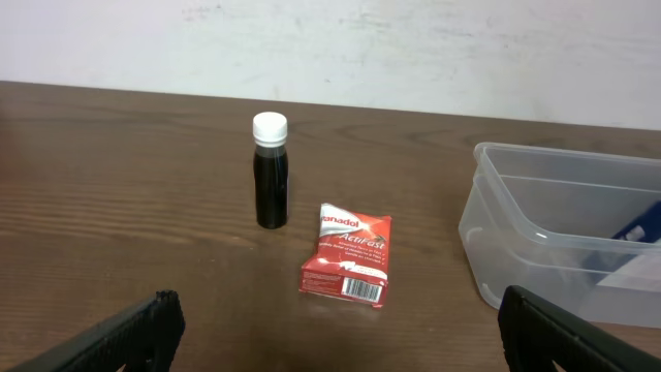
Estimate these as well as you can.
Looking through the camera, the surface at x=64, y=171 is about 37.3 cm away.
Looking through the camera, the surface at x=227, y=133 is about 47.5 cm away.
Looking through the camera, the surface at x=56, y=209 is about 32.7 cm away.
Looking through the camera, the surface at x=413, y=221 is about 36.9 cm away.
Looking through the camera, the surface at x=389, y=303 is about 28.4 cm away.
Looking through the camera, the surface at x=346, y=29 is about 50.8 cm away.
